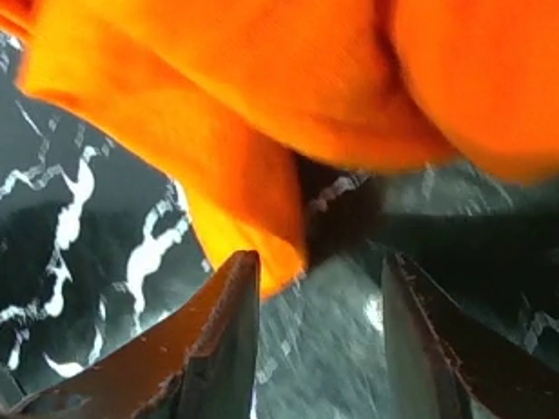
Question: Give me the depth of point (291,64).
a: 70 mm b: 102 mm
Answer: b

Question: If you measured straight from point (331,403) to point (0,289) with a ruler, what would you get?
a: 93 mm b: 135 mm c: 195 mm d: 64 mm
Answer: b

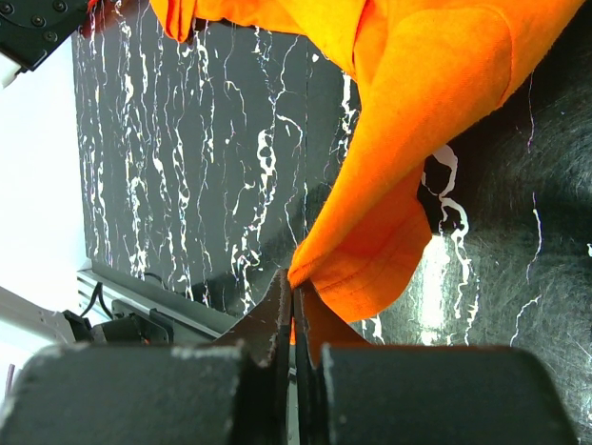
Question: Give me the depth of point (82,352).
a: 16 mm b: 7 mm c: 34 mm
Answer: c

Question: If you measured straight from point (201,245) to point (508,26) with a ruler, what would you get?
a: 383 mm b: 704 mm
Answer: a

